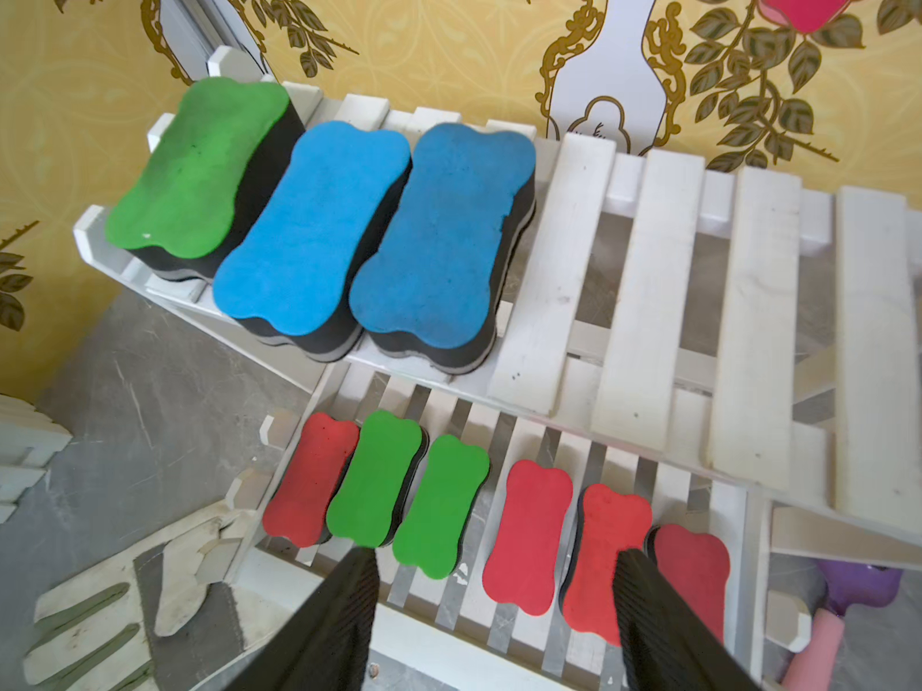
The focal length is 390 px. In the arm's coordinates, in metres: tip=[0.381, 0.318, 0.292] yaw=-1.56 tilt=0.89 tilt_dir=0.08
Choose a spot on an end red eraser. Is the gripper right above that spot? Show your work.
End red eraser: at (310, 478)
Spot straight below the gripper: (508, 551)
Error right in the image ≈ -0.120 m
Error up in the image ≈ 0.035 m
Image right, in the arm's axes = (cos(yaw), sin(yaw)) = (cos(-1.56), sin(-1.56)) = (0.011, -1.000)
Image up, in the arm's axes = (-sin(yaw), cos(yaw)) = (1.000, 0.011)
Move = error right · image right + error up · image up = -0.120 · (0.011, -1.000) + 0.035 · (1.000, 0.011) = (0.034, 0.120) m
New position = tip + move = (0.381, 0.318) + (0.034, 0.120) = (0.415, 0.438) m
Distance to move = √(0.034² + 0.120²) = 0.125 m
Lined up (within 0.02 m)? 0.125 ≥ 0.02, so no
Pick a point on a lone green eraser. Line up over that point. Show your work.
Lone green eraser: at (198, 173)
Spot straight below the gripper: (508, 551)
Error right in the image ≈ -0.094 m
Error up in the image ≈ 0.106 m
Image right, in the arm's axes = (cos(yaw), sin(yaw)) = (cos(-1.56), sin(-1.56)) = (0.011, -1.000)
Image up, in the arm's axes = (-sin(yaw), cos(yaw)) = (1.000, 0.011)
Move = error right · image right + error up · image up = -0.094 · (0.011, -1.000) + 0.106 · (1.000, 0.011) = (0.105, 0.095) m
New position = tip + move = (0.381, 0.318) + (0.105, 0.095) = (0.486, 0.413) m
Distance to move = √(0.105² + 0.095²) = 0.142 m
Lined up before moving (within 0.02 m)? 0.142 ≥ 0.02, so no
